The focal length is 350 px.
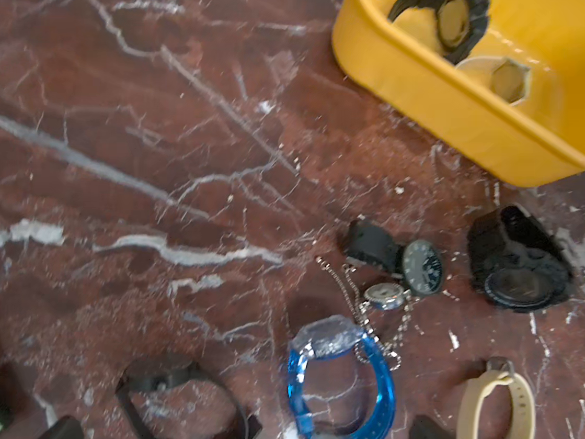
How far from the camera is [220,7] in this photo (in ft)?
0.969

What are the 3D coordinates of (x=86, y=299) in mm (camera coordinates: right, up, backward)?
(-129, -47, -202)

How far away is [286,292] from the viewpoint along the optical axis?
0.803ft

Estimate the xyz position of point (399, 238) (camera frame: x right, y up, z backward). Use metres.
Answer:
(0.080, -0.014, -0.286)

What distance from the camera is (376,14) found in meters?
0.249

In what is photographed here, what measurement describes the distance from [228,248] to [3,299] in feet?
0.459

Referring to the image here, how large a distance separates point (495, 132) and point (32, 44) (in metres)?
0.342

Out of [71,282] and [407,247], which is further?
[407,247]

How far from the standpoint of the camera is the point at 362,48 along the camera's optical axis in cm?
27.7

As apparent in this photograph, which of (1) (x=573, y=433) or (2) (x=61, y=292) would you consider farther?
(1) (x=573, y=433)

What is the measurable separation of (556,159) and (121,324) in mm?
317

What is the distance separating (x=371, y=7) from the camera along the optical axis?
0.249m

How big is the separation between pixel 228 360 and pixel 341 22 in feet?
0.815

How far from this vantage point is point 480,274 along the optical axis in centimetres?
27.7

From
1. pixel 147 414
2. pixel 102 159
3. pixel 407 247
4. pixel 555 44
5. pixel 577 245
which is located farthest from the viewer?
pixel 555 44

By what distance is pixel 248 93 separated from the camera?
0.918 ft

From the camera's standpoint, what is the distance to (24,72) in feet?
0.752

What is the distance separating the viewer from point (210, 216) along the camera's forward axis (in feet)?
0.795

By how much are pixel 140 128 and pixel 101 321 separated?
127 mm

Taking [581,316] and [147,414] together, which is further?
[581,316]

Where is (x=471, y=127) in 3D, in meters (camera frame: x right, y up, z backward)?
(0.132, 0.064, -0.290)

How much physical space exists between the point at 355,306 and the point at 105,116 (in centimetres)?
21.9

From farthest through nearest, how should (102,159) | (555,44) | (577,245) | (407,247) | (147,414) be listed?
(555,44) > (577,245) > (407,247) > (102,159) > (147,414)
